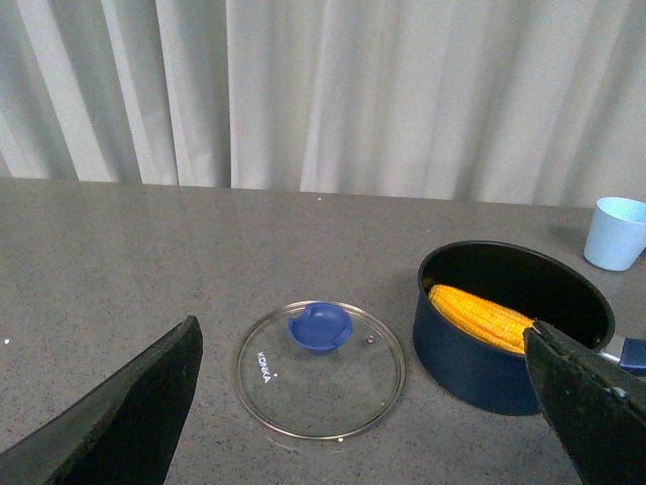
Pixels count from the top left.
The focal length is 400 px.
- Which way is the lid at column 313, row 388 from the fingertips, left or right, and how far?
- 0.017 metres to the left
- How big is the gap between the gripper tips and the corn at column 495, row 323?
- about 0.292 metres
- From what the wrist cam shows, up or down to be dead-on the lid at column 313, row 388?
- down
